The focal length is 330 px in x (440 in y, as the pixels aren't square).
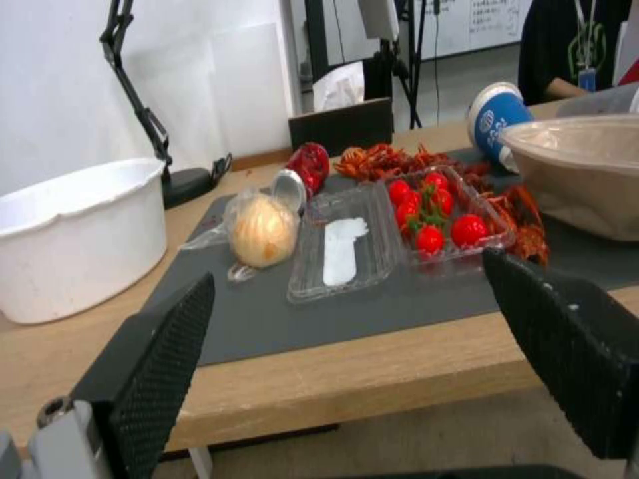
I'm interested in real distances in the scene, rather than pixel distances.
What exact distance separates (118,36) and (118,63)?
0.052 meters

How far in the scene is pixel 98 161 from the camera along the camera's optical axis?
80.5 centimetres

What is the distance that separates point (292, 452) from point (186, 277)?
86.6cm

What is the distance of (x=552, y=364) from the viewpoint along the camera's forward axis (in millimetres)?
85

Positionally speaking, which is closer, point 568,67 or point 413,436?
point 413,436

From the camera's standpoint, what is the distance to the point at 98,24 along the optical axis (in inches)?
28.36

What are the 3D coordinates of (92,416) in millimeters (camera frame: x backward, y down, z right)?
(-62, 25, -43)

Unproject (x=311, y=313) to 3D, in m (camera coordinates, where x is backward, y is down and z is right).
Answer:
(-0.290, 0.046, -0.006)

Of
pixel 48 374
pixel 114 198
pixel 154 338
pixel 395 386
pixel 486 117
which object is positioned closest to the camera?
pixel 154 338

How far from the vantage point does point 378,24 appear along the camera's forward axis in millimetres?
1329

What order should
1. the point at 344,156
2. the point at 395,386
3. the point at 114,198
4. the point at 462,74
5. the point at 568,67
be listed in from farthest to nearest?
the point at 462,74 > the point at 568,67 > the point at 344,156 > the point at 114,198 > the point at 395,386

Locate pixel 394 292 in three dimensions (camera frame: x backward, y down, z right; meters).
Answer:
(-0.294, 0.032, 0.068)

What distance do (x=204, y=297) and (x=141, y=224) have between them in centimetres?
33.1

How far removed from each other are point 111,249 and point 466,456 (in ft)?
3.405

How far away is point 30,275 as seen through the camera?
12.94 inches

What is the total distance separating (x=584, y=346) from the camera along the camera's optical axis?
7.4 centimetres

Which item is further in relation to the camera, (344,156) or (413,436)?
(413,436)

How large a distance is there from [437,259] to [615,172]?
0.144 metres

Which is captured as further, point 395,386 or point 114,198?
point 114,198

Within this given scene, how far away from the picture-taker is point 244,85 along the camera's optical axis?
29.01 inches

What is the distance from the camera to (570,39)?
155.5 centimetres

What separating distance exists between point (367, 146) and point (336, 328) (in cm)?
51.7

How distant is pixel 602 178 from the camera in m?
0.264
